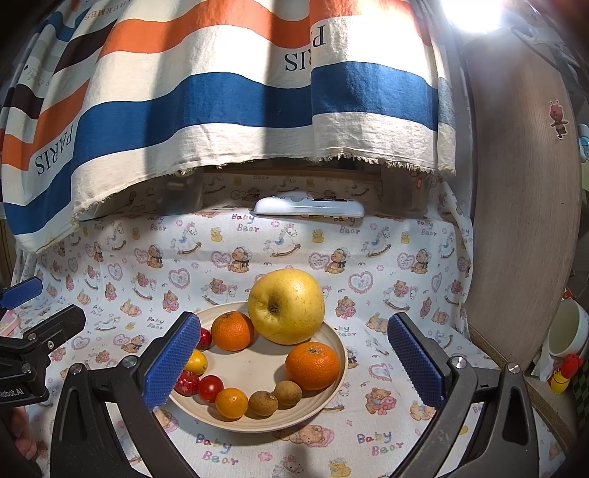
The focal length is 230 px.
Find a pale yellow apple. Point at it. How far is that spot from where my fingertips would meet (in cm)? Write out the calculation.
Where the fingertips would meet: pixel (296, 310), depth ~ 12.9 cm
Pale yellow apple: pixel (285, 302), depth ~ 21.6 cm
Ahead = object depth - fingertip depth = 21.6 - 12.9 = 8.7 cm
Right of the fingertips ~ -1.0 cm
Down from the fingertips ~ 1.7 cm
Distance = sqrt(ahead**2 + right**2 + down**2) = sqrt(8.7**2 + (-1.0)**2 + 1.7**2) = 8.9 cm
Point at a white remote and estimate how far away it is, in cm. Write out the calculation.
Position in the image: (295, 203)
Edge pixels: (256, 202), (362, 205)
Apparent span = sqrt((362 - 256)**2 + (205 - 202)**2) = 106 px
True span ~ 13.5 cm
Depth = focal length * true span / apparent span = 230 * 13.5 / 106 = 29.3 cm
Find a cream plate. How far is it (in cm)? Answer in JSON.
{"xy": [254, 369], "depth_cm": 20.9}
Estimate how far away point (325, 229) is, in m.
0.290
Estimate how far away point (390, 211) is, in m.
0.321
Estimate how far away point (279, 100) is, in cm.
27.4
